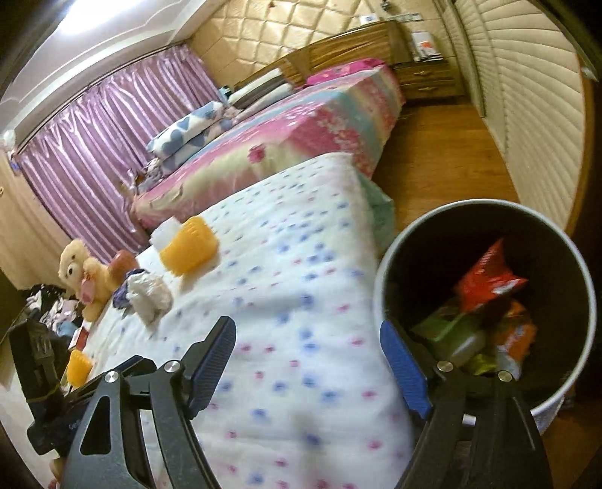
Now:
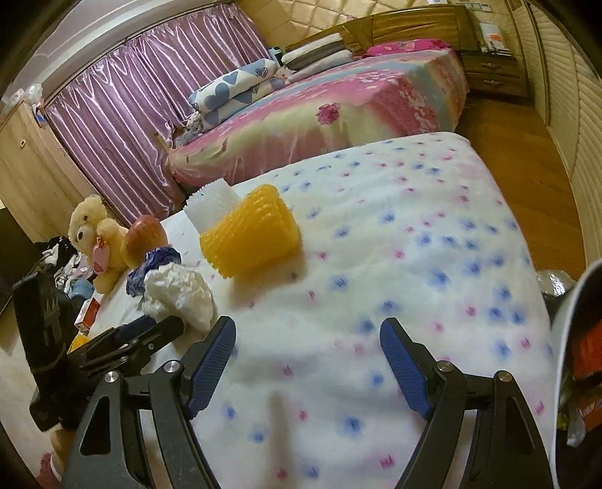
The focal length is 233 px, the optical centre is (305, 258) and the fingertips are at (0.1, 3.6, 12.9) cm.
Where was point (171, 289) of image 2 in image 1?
[143, 285]
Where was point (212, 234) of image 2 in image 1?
[165, 251]
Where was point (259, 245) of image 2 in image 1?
[191, 252]
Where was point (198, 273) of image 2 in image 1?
[161, 277]
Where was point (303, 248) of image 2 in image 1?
[219, 251]
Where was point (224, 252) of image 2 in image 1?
[172, 260]
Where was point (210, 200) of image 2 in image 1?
[165, 232]
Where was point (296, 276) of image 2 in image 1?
[213, 266]
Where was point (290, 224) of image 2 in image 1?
[210, 238]
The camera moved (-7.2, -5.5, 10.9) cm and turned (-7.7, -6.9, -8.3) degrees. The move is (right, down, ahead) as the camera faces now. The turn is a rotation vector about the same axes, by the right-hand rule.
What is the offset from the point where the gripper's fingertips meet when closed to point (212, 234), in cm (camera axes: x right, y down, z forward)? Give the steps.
Match in image 1: (165, 251)
Lens distortion: too large to triangulate
Depth ≈ 18.5 cm
Right of the camera ≈ -7.9 cm
Down from the camera ≈ -2.1 cm
From the fingertips = (right, down, depth) − fingertips = (-7.9, -2.1, 18.5) − (0.1, 3.6, 12.9) = (-8.0, -5.7, 5.6) cm
Between the fingers? no
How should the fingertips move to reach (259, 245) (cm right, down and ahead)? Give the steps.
Match in image 1: (191, 252)
Lens distortion: too large to triangulate
Depth ≈ 17.6 cm
Right of the camera = (x − centre x) × depth / focal length = (259 − 305) × 17.6 / 233 = -3.5 cm
Down from the camera = (y − centre y) × depth / focal length = (245 − 258) × 17.6 / 233 = -1.0 cm
From the fingertips = (right, down, depth) − fingertips = (-3.5, -1.0, 17.6) − (0.1, 3.6, 12.9) = (-3.6, -4.6, 4.7) cm
Between the fingers? no
